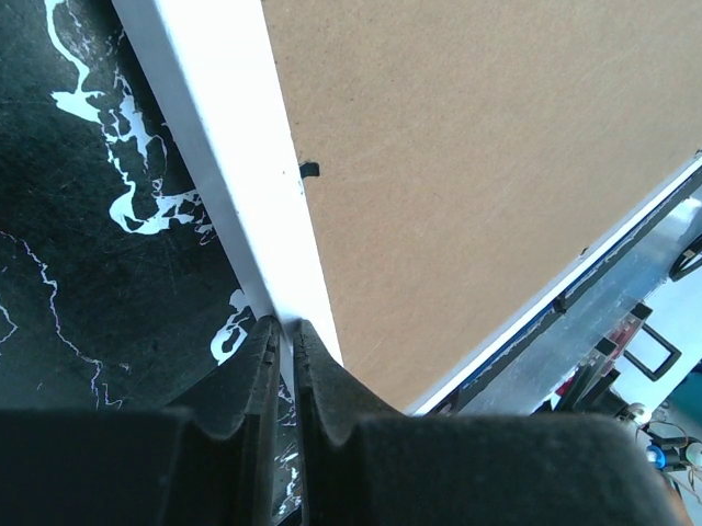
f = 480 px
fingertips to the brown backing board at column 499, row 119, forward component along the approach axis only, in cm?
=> 5.6
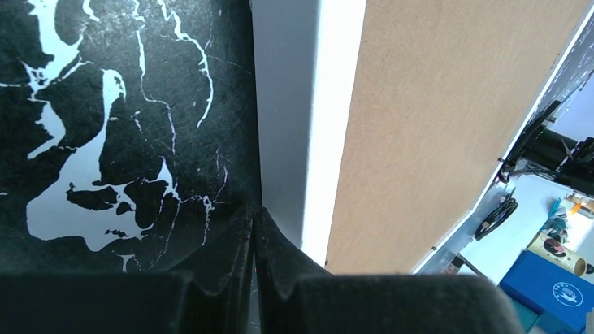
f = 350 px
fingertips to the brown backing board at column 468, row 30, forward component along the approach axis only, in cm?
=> 7.3
